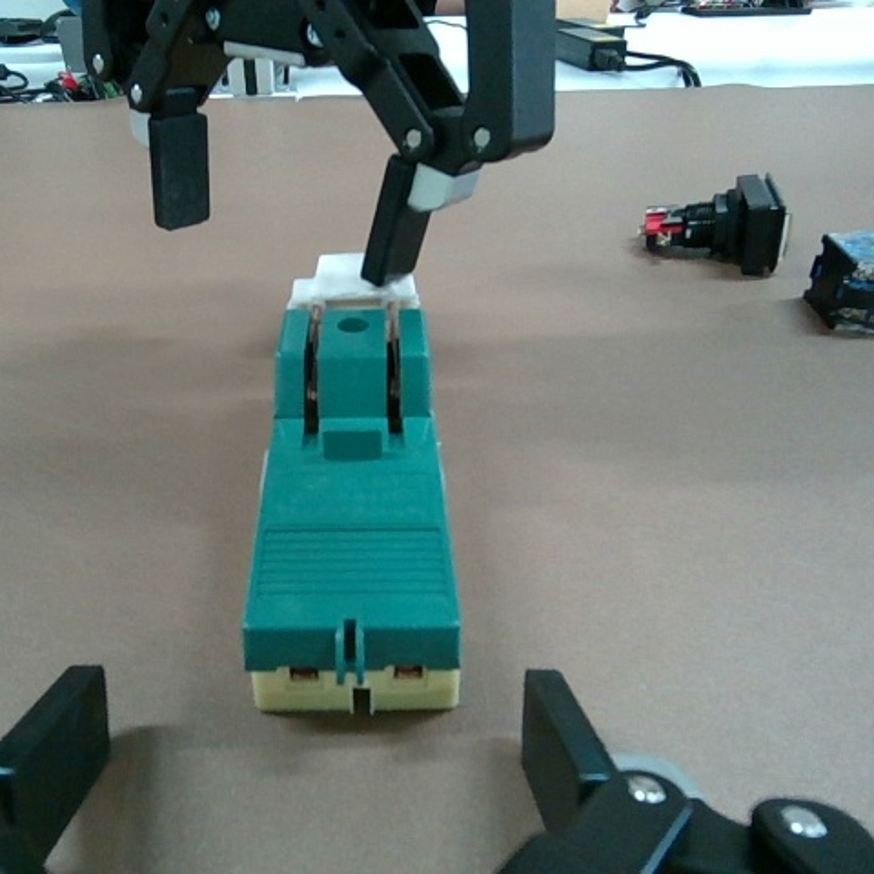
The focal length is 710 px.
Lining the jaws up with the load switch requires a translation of 1 centimetre right and 4 centimetres up.
